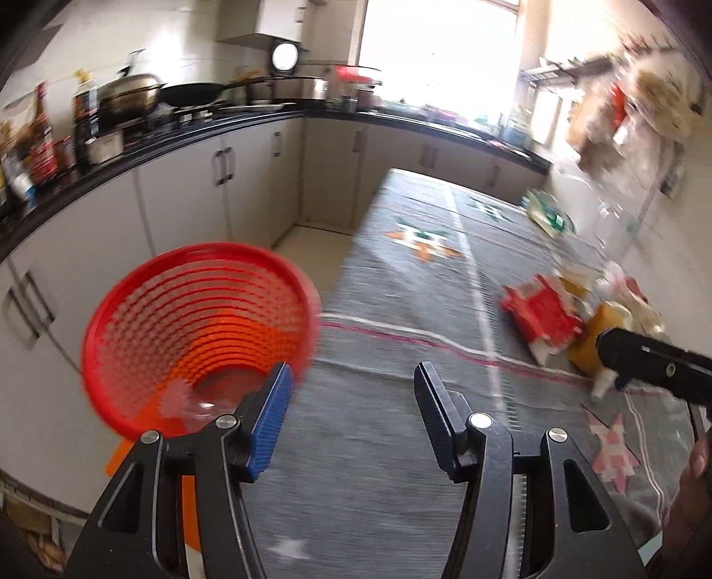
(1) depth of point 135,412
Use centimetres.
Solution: 16.6
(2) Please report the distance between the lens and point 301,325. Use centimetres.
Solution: 19.9
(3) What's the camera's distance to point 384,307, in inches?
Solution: 8.7
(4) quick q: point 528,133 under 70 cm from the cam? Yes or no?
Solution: No.
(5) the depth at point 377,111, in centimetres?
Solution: 161.1
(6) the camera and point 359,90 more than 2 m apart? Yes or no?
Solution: No.
